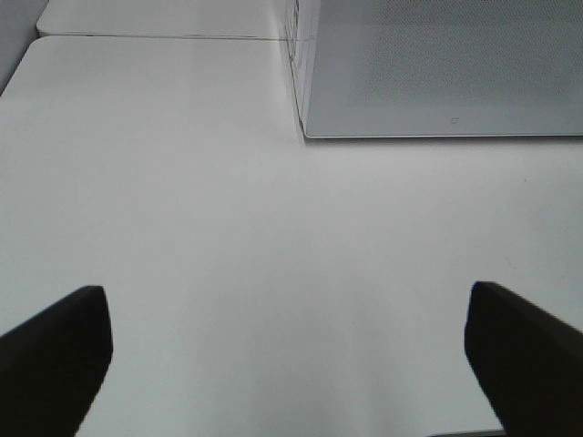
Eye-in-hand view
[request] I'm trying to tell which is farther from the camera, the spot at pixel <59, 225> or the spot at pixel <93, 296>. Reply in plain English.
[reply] Probably the spot at pixel <59, 225>.
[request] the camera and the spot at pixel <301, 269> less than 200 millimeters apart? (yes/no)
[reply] no
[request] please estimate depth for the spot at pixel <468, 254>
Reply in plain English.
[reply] The depth is 443 millimeters.
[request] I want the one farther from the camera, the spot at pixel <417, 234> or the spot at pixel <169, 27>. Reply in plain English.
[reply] That's the spot at pixel <169, 27>.
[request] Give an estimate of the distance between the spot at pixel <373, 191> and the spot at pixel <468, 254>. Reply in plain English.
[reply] Close to 115 millimeters.
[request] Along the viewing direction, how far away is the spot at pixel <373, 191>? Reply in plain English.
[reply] Depth: 491 millimeters.
